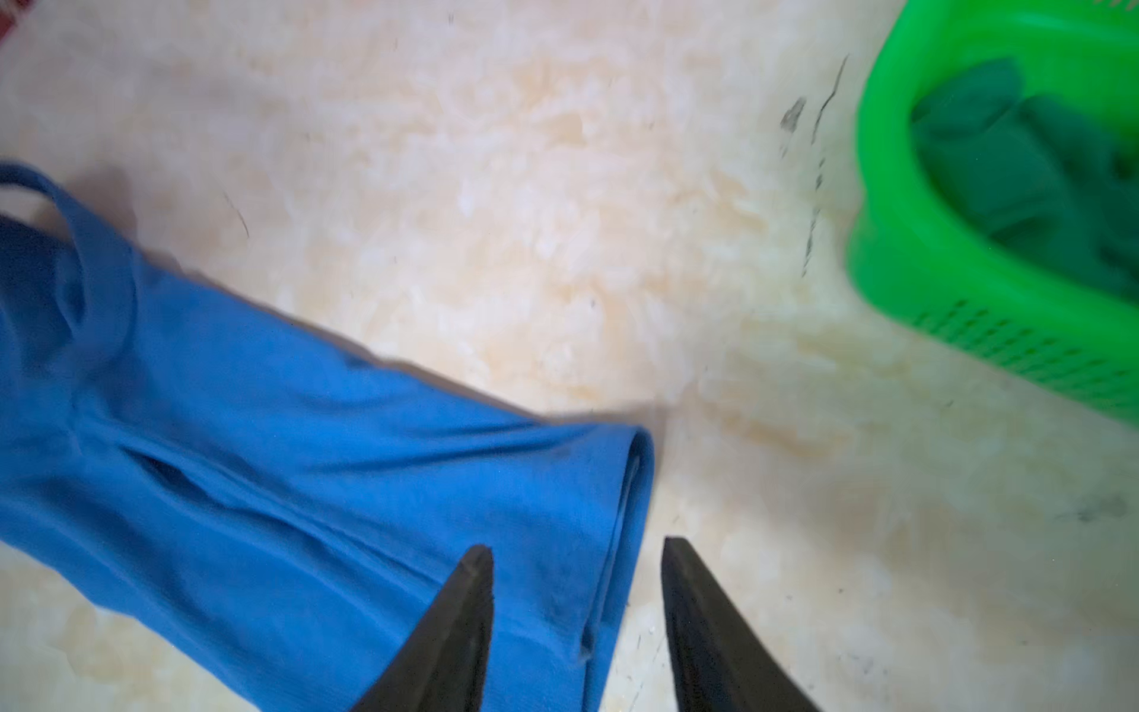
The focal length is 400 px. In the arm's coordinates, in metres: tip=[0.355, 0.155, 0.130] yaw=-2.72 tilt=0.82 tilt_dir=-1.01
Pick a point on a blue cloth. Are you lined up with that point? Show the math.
Blue cloth: pixel (251, 485)
Going straight down, the gripper lands at: (602, 536)
Offset right in the picture: about -0.205 m
Offset up in the picture: about 0.025 m
Picture right, in the arm's axes = (cos(yaw), sin(yaw)) = (cos(-2.72), sin(-2.72)) = (-0.912, -0.409)
Picture up, in the arm's axes = (-sin(yaw), cos(yaw)) = (0.409, -0.912)
Move = offset right * picture right + offset up * picture up = -0.205 * (-0.912, -0.409) + 0.025 * (0.409, -0.912) = (0.197, 0.061) m
Target = tip + move = (0.355, 0.155) + (0.197, 0.061) = (0.552, 0.216) m
Length of the move = sqrt(0.197^2 + 0.061^2) = 0.206 m
Lined up (within 0.02 m)? 0.206 >= 0.02, so no
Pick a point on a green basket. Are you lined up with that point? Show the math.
Green basket: pixel (939, 273)
Going straight down, the gripper lands at: (602, 536)
Offset right in the picture: about 0.114 m
Offset up in the picture: about 0.078 m
Picture right, in the arm's axes = (cos(yaw), sin(yaw)) = (cos(-2.72), sin(-2.72)) = (-0.912, -0.409)
Picture up, in the arm's axes = (-sin(yaw), cos(yaw)) = (0.409, -0.912)
Move = offset right * picture right + offset up * picture up = 0.114 * (-0.912, -0.409) + 0.078 * (0.409, -0.912) = (-0.072, -0.118) m
Target = tip + move = (0.355, 0.155) + (-0.072, -0.118) = (0.283, 0.037) m
Length of the move = sqrt((-0.072)^2 + (-0.118)^2) = 0.138 m
Lined up (within 0.02 m)? 0.138 >= 0.02, so no
